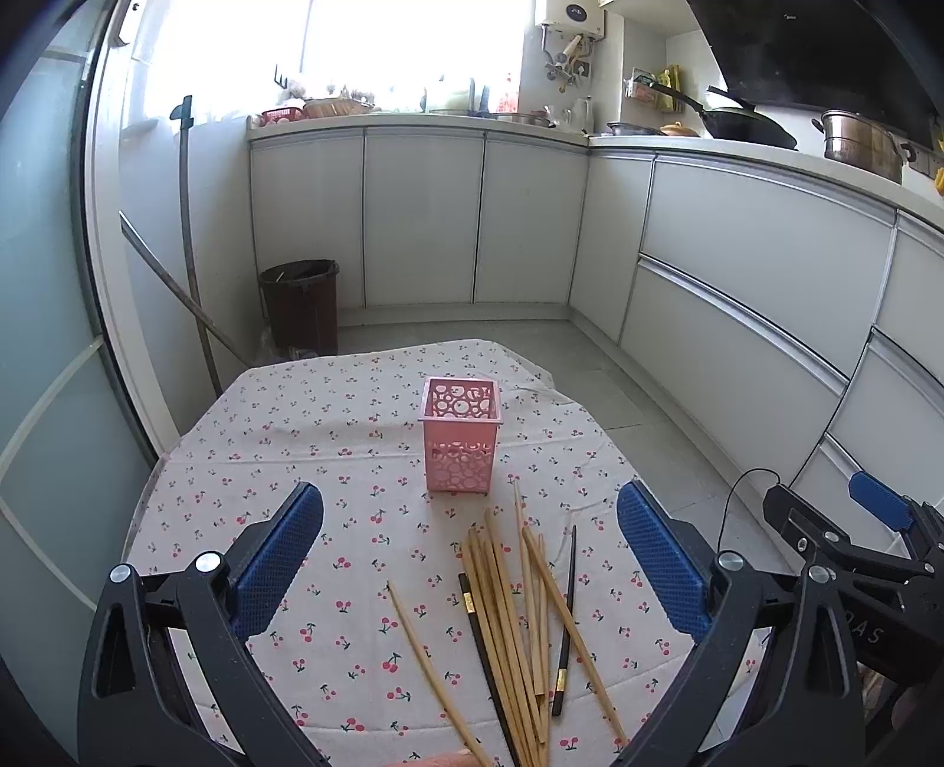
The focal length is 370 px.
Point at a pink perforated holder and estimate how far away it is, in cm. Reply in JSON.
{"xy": [462, 437], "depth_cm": 34.6}
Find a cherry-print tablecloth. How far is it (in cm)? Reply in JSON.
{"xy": [331, 437], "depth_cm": 44.2}
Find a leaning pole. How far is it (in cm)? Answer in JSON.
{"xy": [189, 236], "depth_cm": 49.9}
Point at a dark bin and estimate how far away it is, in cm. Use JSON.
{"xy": [301, 304], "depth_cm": 94.6}
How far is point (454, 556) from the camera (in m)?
0.319
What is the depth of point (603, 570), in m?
0.307
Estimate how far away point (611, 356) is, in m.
1.251
